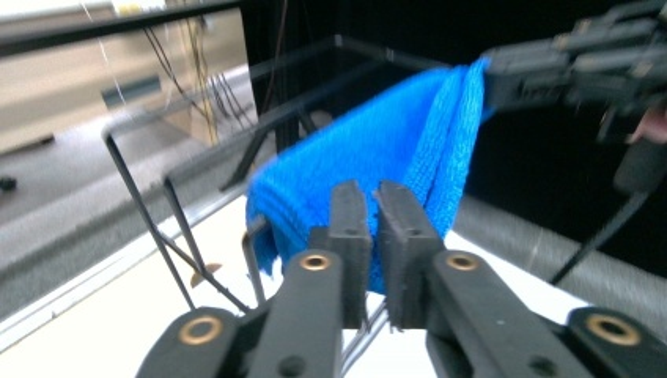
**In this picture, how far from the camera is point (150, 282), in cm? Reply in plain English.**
The estimated depth of point (150, 282) from the camera is 42.1 cm.

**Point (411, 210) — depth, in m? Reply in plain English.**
From the viewpoint of this photo, point (411, 210) is 0.086 m away.

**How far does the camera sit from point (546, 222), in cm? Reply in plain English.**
Point (546, 222) appears at a camera distance of 121.4 cm.

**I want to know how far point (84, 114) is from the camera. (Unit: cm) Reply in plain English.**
From the lens, point (84, 114) is about 116.3 cm away.

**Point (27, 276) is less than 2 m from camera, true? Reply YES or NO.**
YES

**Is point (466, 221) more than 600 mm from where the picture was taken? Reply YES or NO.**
YES

